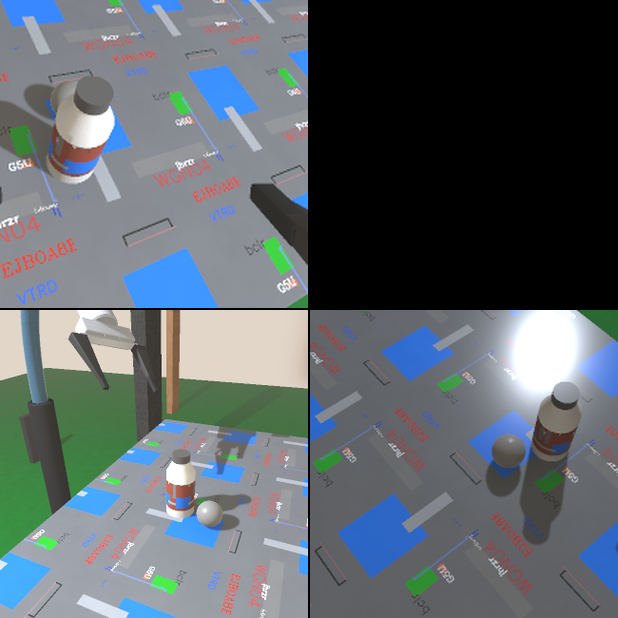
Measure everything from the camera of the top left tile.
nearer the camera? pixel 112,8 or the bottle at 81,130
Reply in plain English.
Should be the bottle at 81,130.

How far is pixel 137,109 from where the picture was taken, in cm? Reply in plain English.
The camera is 44.4 centimetres from pixel 137,109.

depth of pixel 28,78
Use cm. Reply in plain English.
About 41.1 centimetres.

